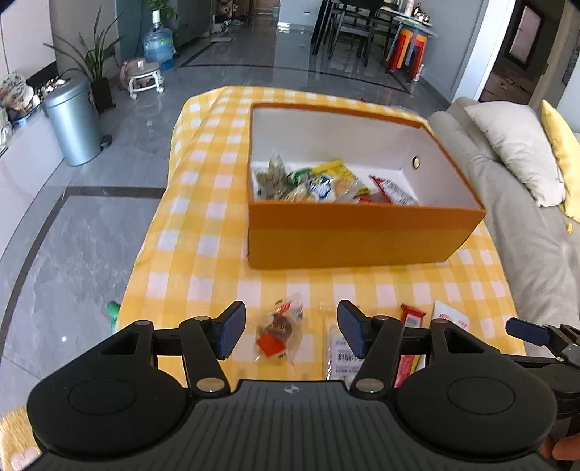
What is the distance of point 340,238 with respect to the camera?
285mm

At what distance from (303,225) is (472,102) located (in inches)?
36.80

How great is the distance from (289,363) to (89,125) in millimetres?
1318

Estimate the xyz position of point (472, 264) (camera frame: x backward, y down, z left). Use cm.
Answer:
(-36.8, 3.6, -29.4)

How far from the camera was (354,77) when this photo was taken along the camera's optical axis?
80.70 inches

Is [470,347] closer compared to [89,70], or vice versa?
[470,347]

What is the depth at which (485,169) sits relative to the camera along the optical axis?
2.064 feet

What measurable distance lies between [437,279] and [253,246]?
0.852 feet

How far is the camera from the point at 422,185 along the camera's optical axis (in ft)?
1.384

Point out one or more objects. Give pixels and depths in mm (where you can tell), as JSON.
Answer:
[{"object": "white pouch", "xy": [449, 315]}, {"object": "white packet", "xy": [339, 353], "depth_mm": 257}, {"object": "orange box", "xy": [362, 235], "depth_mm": 285}, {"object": "red bar", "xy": [409, 324]}, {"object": "metal bin", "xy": [74, 123], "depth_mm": 827}]

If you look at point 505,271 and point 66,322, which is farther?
point 66,322

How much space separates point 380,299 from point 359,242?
8.1 centimetres

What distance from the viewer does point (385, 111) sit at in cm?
65.7

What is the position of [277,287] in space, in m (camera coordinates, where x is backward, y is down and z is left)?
(-0.311, 0.052, 0.016)

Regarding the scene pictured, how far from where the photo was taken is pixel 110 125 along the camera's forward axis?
1203 millimetres

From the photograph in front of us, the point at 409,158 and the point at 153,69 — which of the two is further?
the point at 153,69

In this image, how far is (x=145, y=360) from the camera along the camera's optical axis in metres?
0.065

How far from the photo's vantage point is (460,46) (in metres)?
1.563
